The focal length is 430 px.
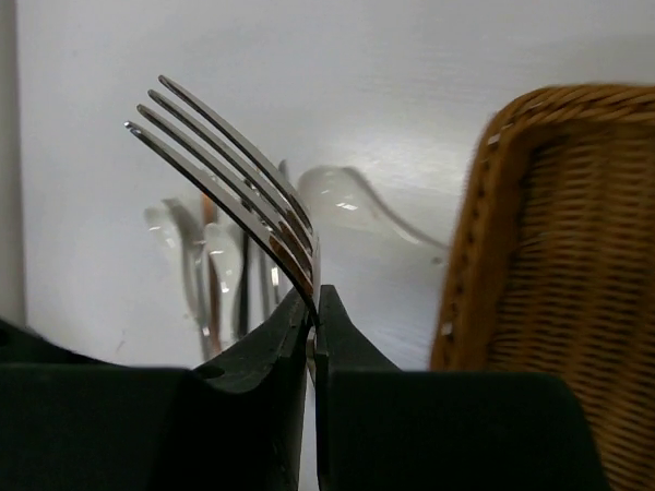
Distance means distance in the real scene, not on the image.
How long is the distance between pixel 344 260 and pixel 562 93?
0.628 ft

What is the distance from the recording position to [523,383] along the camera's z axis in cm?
3.3

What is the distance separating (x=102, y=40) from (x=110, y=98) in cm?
6.6

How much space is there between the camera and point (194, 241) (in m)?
0.428

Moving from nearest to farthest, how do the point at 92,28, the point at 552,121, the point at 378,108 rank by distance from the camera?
the point at 552,121, the point at 378,108, the point at 92,28

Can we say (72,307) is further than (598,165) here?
Yes

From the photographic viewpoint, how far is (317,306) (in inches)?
4.69

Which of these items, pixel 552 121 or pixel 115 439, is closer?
pixel 115 439

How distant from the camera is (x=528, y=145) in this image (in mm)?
230

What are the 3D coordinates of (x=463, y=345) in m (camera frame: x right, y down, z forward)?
(0.079, 0.058, 0.250)

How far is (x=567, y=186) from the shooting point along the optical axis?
0.785 feet

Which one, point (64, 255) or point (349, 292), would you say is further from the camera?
point (64, 255)

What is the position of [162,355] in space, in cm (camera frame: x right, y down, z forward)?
(-18.6, 12.3, 48.3)

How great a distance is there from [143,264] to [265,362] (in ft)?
1.461

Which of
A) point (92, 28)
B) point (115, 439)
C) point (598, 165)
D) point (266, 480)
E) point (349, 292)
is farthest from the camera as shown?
point (92, 28)

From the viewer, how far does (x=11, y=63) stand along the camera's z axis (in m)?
0.594

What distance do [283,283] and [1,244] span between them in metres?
0.544

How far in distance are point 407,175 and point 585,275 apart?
12.7 centimetres

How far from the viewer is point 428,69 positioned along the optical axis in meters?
0.282

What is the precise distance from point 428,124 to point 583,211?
11.0 cm

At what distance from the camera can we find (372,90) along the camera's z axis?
1.002 ft

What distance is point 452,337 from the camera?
0.785 feet

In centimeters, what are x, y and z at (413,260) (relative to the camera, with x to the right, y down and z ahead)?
(6.1, 1.0, 30.5)
